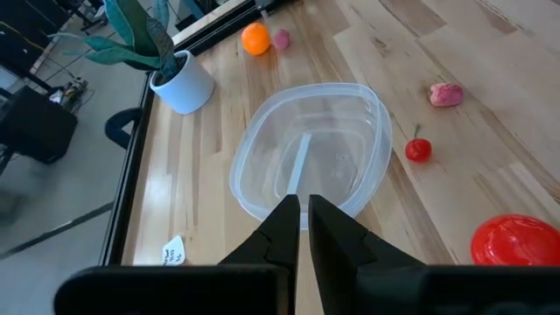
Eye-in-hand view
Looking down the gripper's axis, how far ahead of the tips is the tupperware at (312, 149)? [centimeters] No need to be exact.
24 centimeters ahead.
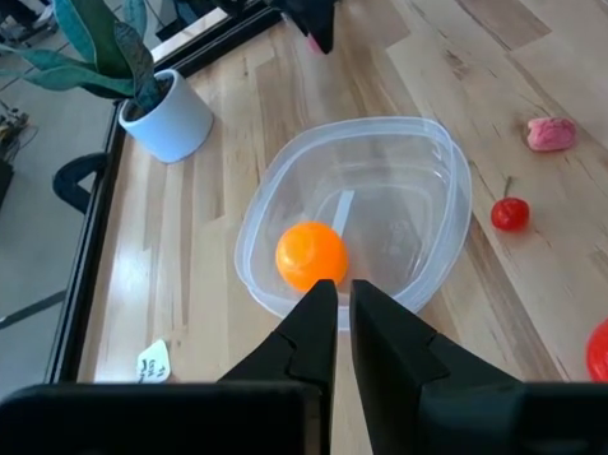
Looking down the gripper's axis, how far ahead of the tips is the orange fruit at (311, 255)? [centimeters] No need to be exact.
17 centimeters ahead.
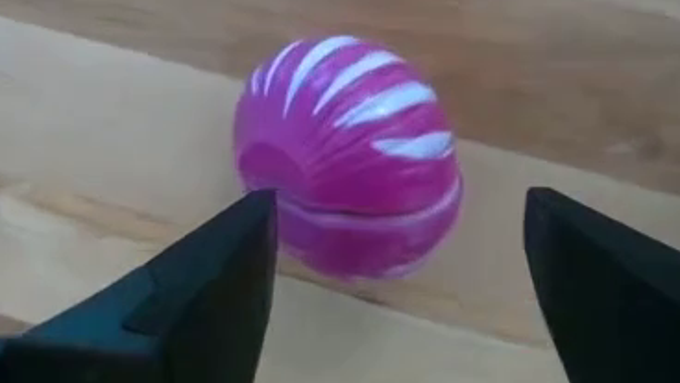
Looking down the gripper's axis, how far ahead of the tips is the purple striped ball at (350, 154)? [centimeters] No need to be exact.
1 centimeter ahead.
